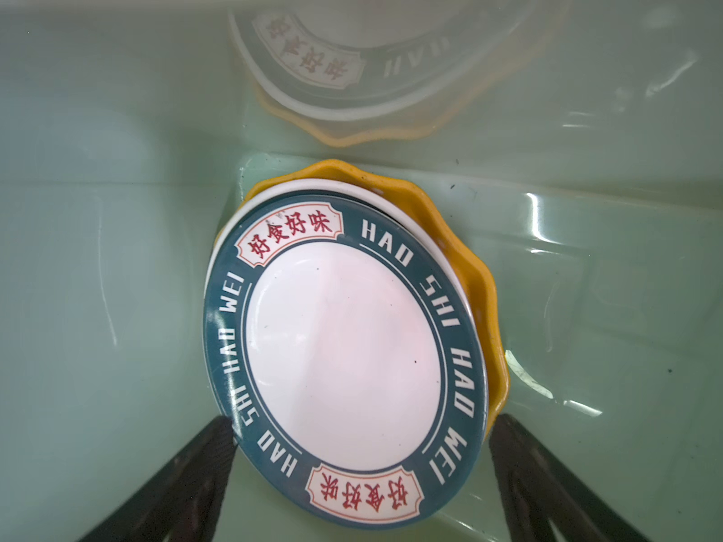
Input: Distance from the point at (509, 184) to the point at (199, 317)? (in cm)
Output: Approximately 21.3 centimetres.
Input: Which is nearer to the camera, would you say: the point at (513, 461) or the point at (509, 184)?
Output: The point at (513, 461) is closest.
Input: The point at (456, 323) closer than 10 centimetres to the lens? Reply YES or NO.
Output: NO
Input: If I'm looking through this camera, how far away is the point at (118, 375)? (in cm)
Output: Its depth is about 17.5 centimetres.
